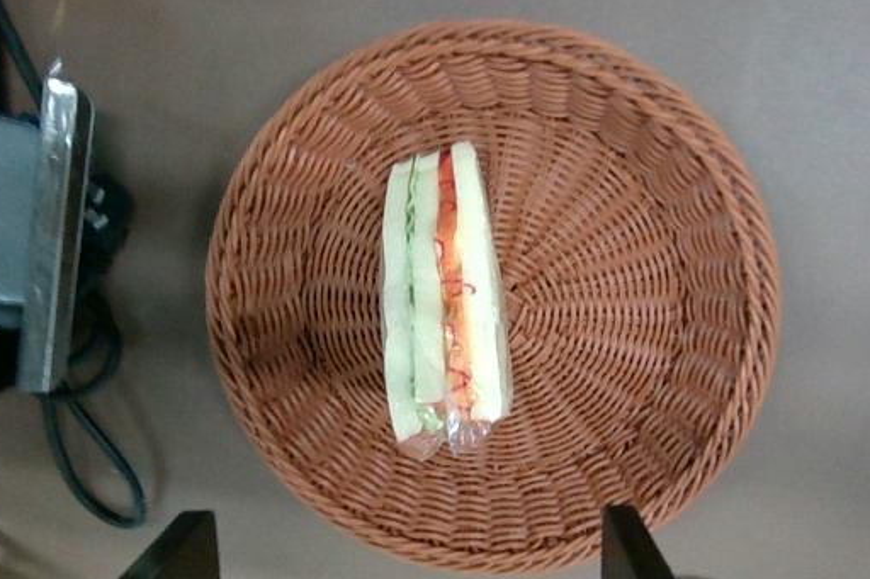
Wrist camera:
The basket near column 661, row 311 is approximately 28.9 cm in width.
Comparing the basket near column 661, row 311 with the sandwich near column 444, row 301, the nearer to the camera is the sandwich.
